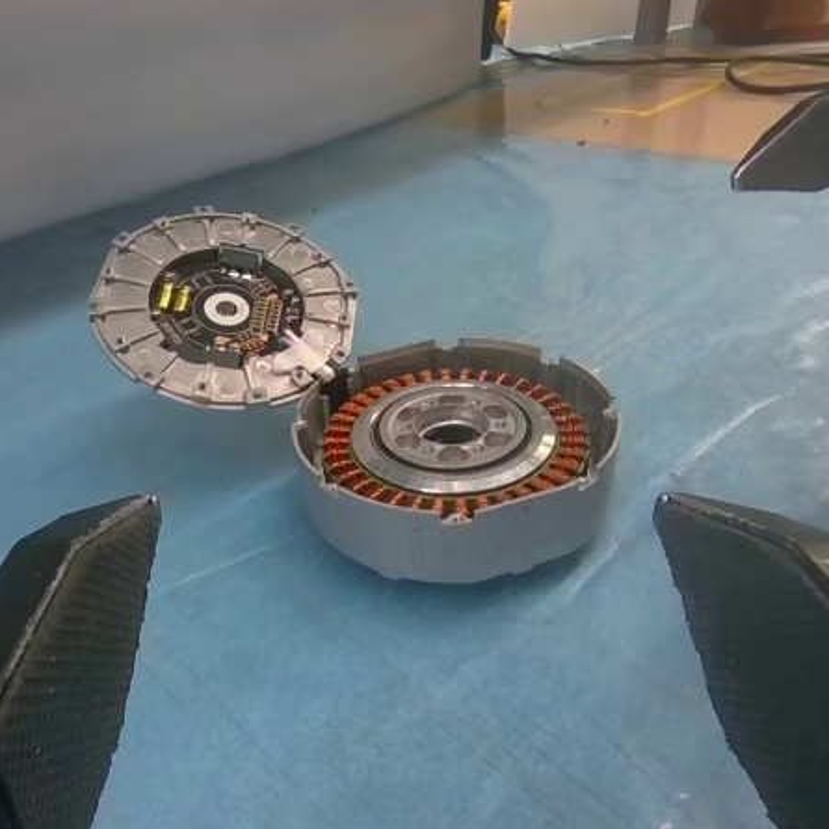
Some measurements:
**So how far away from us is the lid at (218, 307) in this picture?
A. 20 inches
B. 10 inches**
B

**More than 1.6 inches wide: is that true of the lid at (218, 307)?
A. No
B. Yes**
B

